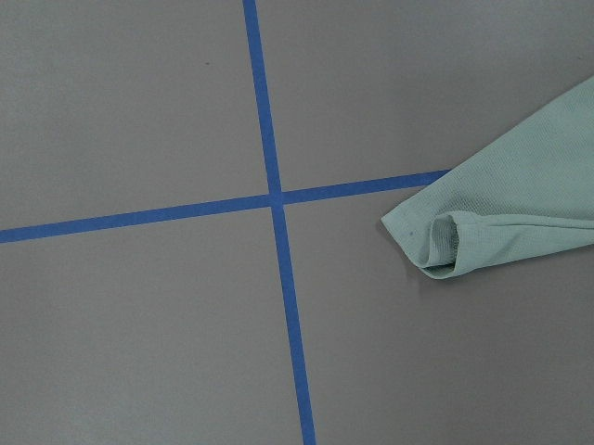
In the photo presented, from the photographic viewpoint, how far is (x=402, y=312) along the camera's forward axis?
13.41 inches

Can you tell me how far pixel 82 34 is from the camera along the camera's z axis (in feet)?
1.114

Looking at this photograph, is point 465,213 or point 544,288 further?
point 544,288

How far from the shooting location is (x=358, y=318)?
1.115 ft

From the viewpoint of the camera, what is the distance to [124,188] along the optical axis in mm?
338

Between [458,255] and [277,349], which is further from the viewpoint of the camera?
[277,349]

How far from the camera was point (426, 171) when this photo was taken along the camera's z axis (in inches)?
13.48

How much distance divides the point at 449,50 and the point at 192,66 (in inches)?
8.05

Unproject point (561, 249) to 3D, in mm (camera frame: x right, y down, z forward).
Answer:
(205, 19, 335)

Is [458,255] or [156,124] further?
[156,124]

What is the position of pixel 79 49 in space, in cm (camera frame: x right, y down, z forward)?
(-17.2, -13.9, 33.9)

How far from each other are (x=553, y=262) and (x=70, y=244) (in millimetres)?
382

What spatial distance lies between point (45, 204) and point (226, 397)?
8.17 inches

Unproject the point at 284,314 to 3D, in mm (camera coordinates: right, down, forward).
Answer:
(-10, 71, 339)

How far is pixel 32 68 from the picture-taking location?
339 mm

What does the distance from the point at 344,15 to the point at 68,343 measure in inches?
13.31

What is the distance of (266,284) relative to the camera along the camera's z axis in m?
0.339

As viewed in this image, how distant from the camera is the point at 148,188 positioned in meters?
0.339

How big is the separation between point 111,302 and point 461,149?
0.987 feet

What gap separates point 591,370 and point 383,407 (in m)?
0.169

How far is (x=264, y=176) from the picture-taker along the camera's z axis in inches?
13.39
